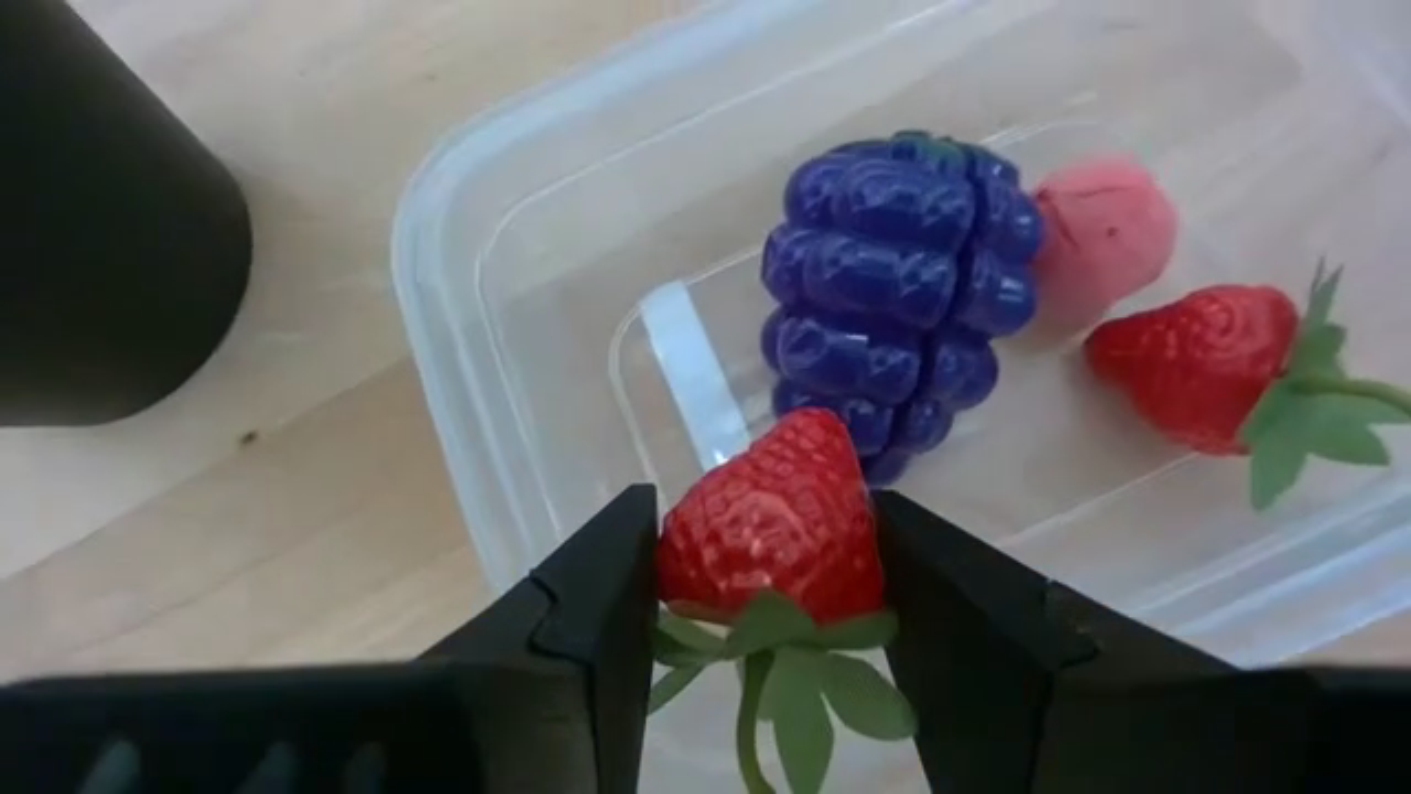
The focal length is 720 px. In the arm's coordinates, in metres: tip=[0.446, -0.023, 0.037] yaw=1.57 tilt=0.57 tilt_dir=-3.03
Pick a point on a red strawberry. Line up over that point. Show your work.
Red strawberry: at (770, 526)
Where the gripper would land: (777, 528)
Offset right in the image ≈ -0.001 m
Offset up in the image ≈ -0.001 m
Image right, in the arm's axes = (cos(yaw), sin(yaw)) = (cos(1.57), sin(1.57)) = (0.001, 1.000)
Image up, in the arm's axes = (-sin(yaw), cos(yaw)) = (-1.000, 0.001)
Move = offset right × image right + offset up × image up = -0.001 × (0.001, 1.000) + (-0.001) × (-1.000, 0.001) = (0.001, -0.001) m
New position = tip + move = (0.446, -0.023) + (0.001, -0.001) = (0.447, -0.024) m
Distance to move = √(0.001² + (-0.001)²) = 0.001 m
Already lined up (within 0.02 m)? 0.001 < 0.02, so yes
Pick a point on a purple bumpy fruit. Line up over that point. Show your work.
Purple bumpy fruit: at (896, 279)
Where the gripper would land: (777, 528)
Offset right in the image ≈ 0.020 m
Offset up in the image ≈ 0.039 m
Image right, in the arm's axes = (cos(yaw), sin(yaw)) = (cos(1.57), sin(1.57)) = (0.001, 1.000)
Image up, in the arm's axes = (-sin(yaw), cos(yaw)) = (-1.000, 0.001)
Move = offset right × image right + offset up × image up = 0.020 × (0.001, 1.000) + 0.039 × (-1.000, 0.001) = (-0.039, 0.020) m
New position = tip + move = (0.446, -0.023) + (-0.039, 0.020) = (0.407, -0.003) m
Distance to move = √((-0.039)² + 0.020²) = 0.044 m
Already lined up (within 0.02 m)? 0.044 ≥ 0.02, so no
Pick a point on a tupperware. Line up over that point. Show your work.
Tupperware: at (477, 431)
Where the gripper would land: (777, 528)
Offset right in the image ≈ -0.067 m
Offset up in the image ≈ 0.024 m
Image right, in the arm's axes = (cos(yaw), sin(yaw)) = (cos(1.57), sin(1.57)) = (0.001, 1.000)
Image up, in the arm's axes = (-sin(yaw), cos(yaw)) = (-1.000, 0.001)
Move = offset right × image right + offset up × image up = -0.067 × (0.001, 1.000) + 0.024 × (-1.000, 0.001) = (-0.024, -0.067) m
New position = tip + move = (0.446, -0.023) + (-0.024, -0.067) = (0.422, -0.090) m
Distance to move = √((-0.024)² + (-0.067)²) = 0.071 m
Already lined up (within 0.02 m)? 0.071 ≥ 0.02, so no
